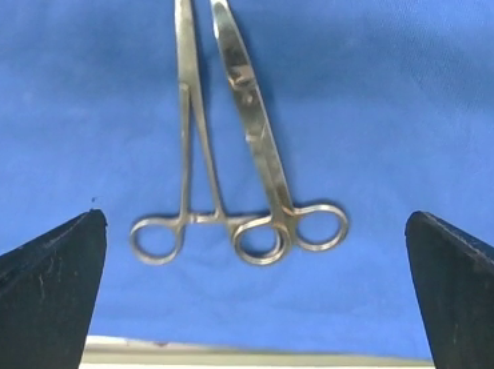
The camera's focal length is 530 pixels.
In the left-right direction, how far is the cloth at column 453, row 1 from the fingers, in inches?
Approximately 2.7 in right.

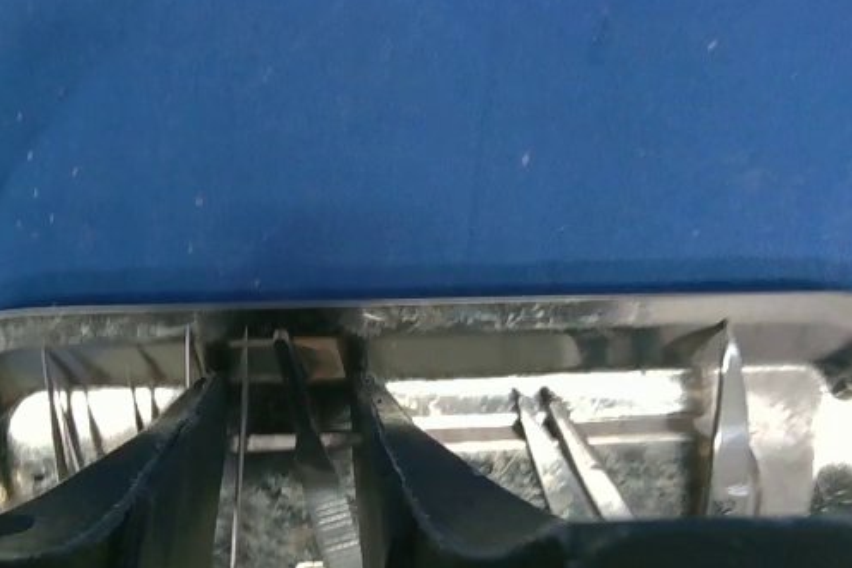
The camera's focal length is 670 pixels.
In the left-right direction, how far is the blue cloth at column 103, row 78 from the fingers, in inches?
Approximately 1.4 in left.

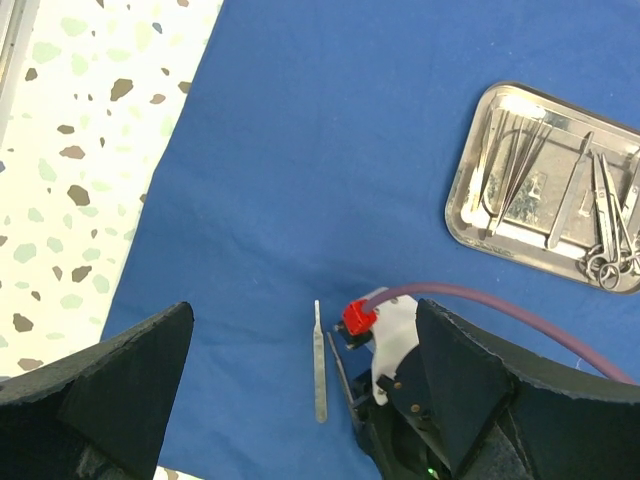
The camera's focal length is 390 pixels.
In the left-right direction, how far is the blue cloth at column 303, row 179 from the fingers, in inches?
Approximately 0.5 in left.

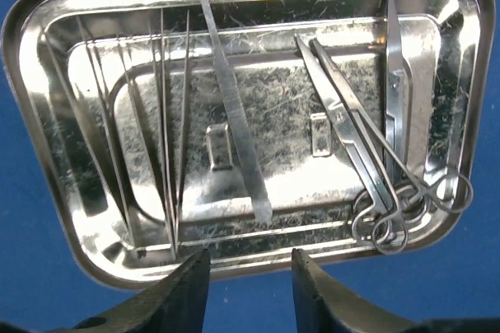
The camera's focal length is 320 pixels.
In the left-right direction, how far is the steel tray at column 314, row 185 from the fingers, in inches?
Approximately 1.4 in right.

